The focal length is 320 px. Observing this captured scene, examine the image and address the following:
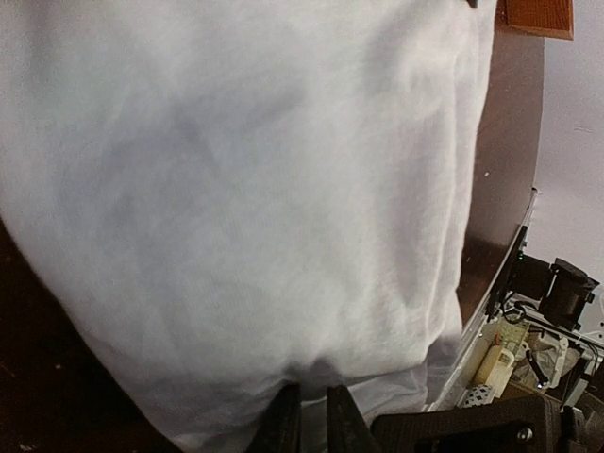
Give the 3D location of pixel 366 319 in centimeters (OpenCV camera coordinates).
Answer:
(1.5, 2.3, 8.4)

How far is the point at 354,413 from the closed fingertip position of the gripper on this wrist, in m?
0.023

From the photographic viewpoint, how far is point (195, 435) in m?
0.069

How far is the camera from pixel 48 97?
0.097ft

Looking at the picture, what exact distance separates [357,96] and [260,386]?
72mm

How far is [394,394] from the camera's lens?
0.105m

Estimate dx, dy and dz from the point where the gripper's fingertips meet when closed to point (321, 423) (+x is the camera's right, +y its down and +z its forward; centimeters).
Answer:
(0.3, 1.1, 0.1)

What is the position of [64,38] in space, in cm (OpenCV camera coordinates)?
(-3.3, -2.6, 2.8)

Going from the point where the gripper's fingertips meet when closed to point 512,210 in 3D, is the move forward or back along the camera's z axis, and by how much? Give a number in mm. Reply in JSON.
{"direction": "forward", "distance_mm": 246}

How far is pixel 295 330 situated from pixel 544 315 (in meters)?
0.461

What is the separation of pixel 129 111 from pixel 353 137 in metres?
0.044

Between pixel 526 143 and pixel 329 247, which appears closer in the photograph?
pixel 329 247

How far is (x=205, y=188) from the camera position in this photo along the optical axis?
5.0 cm

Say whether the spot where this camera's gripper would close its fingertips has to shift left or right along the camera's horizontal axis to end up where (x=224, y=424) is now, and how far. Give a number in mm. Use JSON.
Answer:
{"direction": "left", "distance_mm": 24}

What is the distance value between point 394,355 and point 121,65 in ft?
0.330

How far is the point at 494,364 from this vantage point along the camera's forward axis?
0.671 metres

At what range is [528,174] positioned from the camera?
39.4 centimetres

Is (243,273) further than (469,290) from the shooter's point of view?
No

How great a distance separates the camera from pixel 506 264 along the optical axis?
40.5 centimetres

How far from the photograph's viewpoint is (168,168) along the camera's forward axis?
0.148ft

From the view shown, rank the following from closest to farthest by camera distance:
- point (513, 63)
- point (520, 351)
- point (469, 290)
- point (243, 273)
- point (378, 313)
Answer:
point (243, 273), point (378, 313), point (513, 63), point (469, 290), point (520, 351)

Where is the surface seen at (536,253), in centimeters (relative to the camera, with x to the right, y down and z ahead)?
(54.2, 4.2, 63.1)

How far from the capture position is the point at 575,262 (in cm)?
55.7

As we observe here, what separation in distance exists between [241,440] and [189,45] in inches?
3.77

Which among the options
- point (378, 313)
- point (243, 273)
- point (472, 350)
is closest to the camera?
point (243, 273)

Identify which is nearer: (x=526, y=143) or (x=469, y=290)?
(x=469, y=290)

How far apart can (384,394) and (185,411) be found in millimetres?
71
